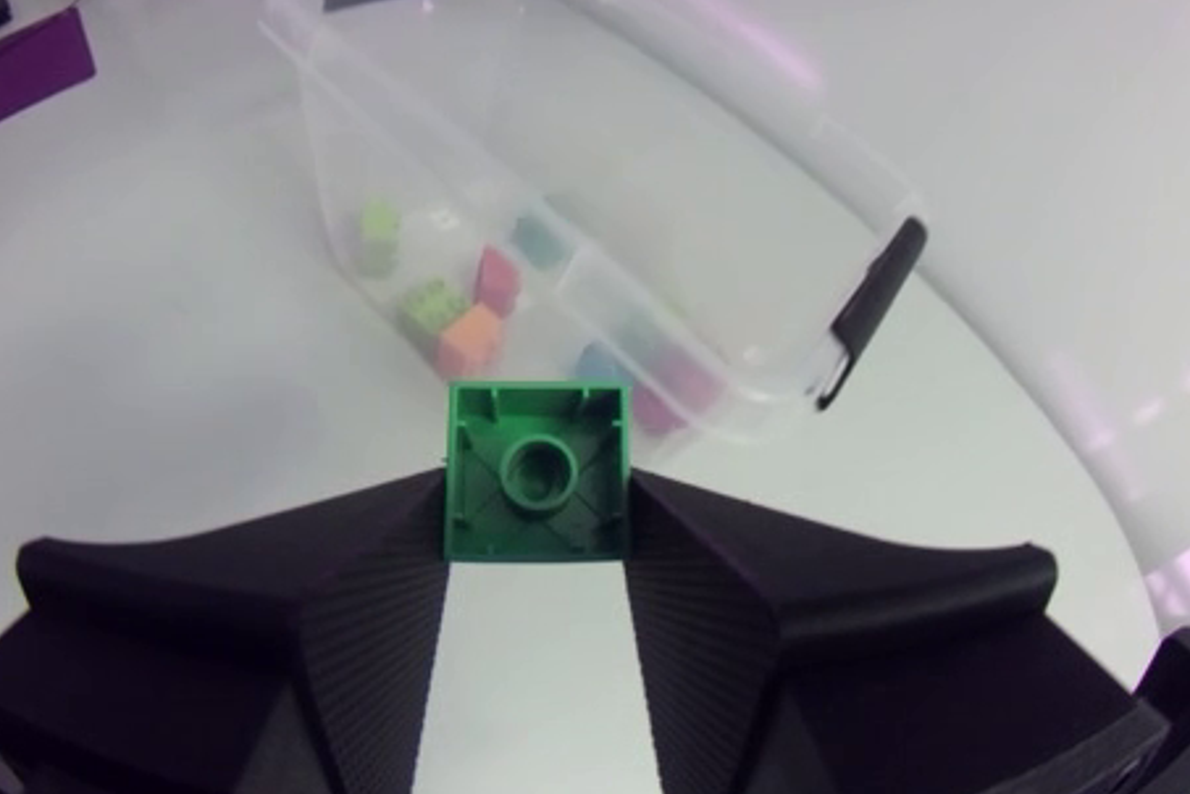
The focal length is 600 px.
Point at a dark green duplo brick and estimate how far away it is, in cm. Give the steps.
Location: (526, 448)
Endpoints: (537, 385), (537, 561)
Span in pixels = 561 - 385 = 176 px
Physical span ~ 3.1 cm
Depth = focal length * physical span / span in pixels = 600 * 3.1 / 176 = 10.6 cm
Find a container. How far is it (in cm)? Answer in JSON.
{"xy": [608, 209], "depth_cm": 37.0}
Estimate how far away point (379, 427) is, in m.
0.302
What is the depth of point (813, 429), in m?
0.366
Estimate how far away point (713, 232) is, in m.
0.326
